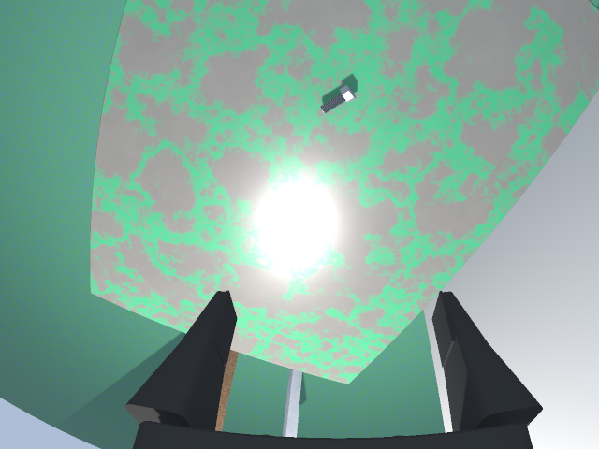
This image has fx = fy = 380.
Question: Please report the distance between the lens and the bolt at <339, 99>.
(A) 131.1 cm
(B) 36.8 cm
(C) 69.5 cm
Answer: (B)

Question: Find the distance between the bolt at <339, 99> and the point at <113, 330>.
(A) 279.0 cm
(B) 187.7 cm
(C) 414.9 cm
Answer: (B)

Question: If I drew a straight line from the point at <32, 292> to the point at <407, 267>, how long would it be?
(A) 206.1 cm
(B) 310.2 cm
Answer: (A)

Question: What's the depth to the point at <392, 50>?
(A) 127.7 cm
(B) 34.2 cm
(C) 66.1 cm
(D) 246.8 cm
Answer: (B)

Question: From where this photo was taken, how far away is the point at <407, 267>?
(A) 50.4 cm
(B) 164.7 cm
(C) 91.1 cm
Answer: (A)

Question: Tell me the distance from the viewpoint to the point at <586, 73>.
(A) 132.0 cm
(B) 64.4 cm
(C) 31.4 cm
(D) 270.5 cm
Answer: (C)

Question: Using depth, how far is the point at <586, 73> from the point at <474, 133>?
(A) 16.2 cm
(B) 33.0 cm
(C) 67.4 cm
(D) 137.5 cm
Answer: (A)

